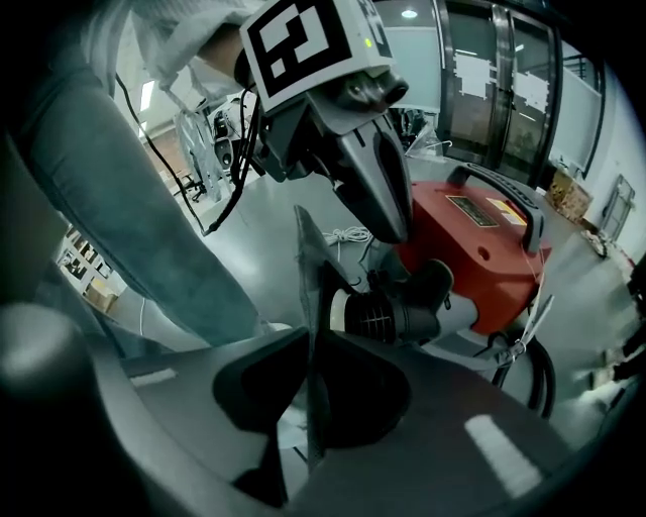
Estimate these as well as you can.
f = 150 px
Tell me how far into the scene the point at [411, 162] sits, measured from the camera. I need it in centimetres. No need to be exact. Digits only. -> 154
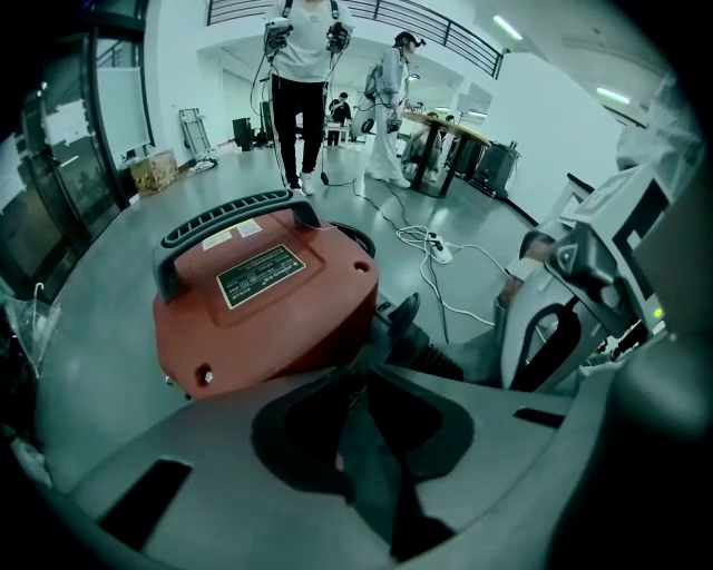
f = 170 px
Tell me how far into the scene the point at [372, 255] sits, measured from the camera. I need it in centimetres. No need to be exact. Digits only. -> 77
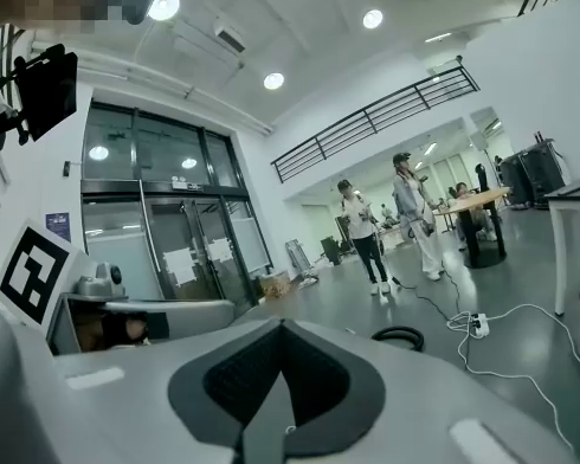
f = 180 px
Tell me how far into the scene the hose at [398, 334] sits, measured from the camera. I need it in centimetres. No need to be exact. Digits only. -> 125
